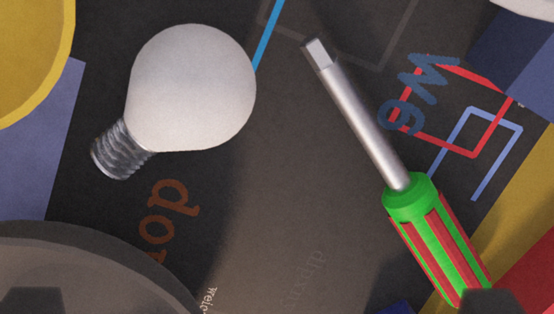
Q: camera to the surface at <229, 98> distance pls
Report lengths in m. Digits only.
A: 0.155
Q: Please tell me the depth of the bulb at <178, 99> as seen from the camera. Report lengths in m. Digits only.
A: 0.151
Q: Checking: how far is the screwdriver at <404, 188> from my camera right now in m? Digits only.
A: 0.194
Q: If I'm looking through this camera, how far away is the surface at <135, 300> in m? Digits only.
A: 0.227
